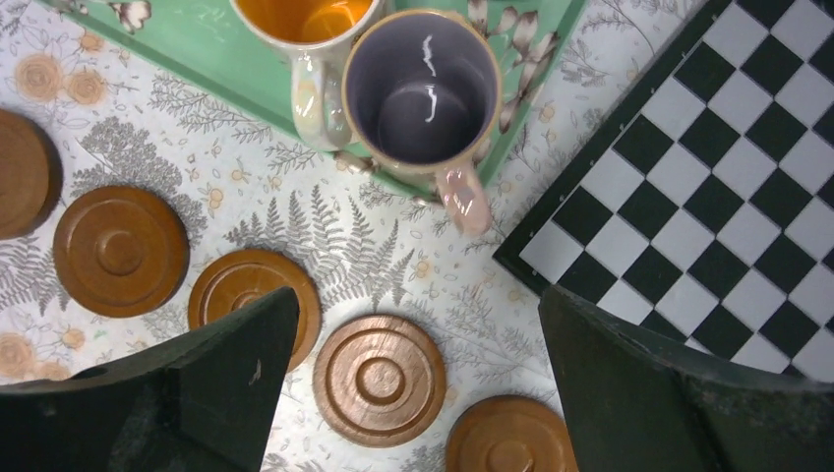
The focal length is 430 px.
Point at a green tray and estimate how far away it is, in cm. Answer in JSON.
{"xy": [192, 38], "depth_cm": 34.5}
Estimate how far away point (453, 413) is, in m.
0.36
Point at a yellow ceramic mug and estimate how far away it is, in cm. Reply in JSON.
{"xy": [311, 29], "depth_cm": 33.7}
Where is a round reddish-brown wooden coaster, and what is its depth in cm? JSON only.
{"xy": [381, 369], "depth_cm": 34.9}
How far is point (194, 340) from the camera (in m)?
0.09
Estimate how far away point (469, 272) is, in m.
0.35
